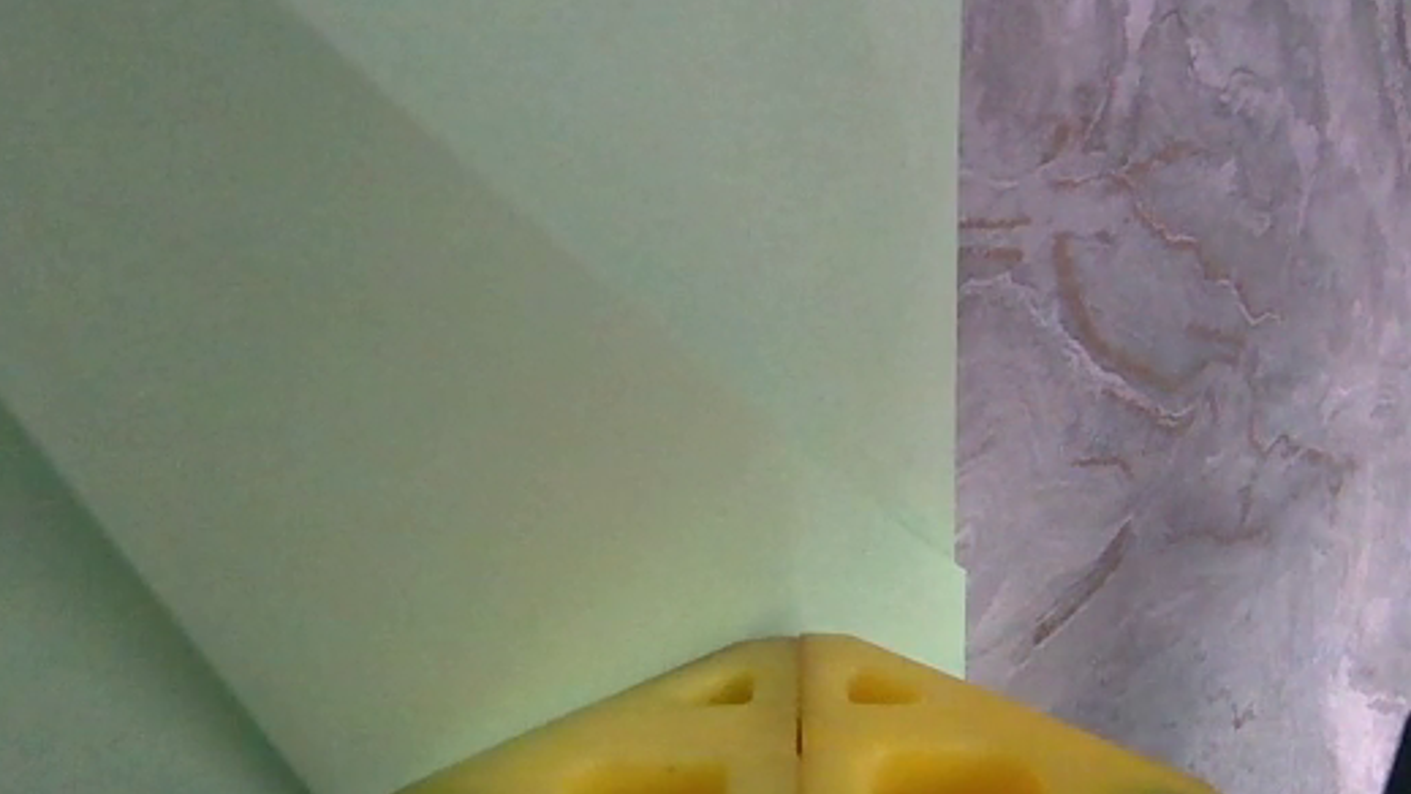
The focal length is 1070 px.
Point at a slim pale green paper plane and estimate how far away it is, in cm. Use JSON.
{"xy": [428, 485], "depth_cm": 6.6}
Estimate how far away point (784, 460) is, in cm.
8.7
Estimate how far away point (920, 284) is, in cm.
9.6
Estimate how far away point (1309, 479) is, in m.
0.197
